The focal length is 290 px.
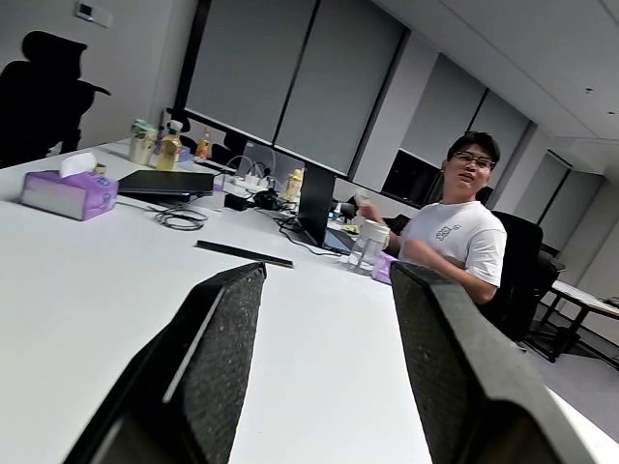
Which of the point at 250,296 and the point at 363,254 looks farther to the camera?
the point at 363,254

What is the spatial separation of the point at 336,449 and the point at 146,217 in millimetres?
581

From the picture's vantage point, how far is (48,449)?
191 millimetres

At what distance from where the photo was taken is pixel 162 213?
685 millimetres

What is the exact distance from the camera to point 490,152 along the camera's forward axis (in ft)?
3.459

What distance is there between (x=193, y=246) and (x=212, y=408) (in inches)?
22.48

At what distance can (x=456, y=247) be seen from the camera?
106.5 centimetres

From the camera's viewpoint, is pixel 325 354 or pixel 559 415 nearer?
pixel 559 415

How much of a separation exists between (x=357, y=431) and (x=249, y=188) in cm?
116.0

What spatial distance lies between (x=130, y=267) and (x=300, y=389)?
0.305 meters

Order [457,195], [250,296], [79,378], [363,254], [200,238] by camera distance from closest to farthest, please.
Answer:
1. [250,296]
2. [79,378]
3. [200,238]
4. [363,254]
5. [457,195]

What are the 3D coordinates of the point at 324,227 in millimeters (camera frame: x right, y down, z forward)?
(17, -74, 920)

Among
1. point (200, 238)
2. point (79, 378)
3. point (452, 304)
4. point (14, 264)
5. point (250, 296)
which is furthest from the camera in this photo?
point (200, 238)

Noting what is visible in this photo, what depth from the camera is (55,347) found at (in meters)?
0.263

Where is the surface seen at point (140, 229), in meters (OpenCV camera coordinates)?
(-0.344, -0.041, 0.565)

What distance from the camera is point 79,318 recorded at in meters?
0.306

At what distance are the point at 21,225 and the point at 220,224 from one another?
398mm

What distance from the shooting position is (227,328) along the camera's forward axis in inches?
2.80

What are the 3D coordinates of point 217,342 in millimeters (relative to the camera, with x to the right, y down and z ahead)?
(-23, 21, 66)

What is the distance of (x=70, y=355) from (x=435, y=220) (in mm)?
1124

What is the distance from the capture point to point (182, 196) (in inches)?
31.96

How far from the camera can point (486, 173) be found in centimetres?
106.0
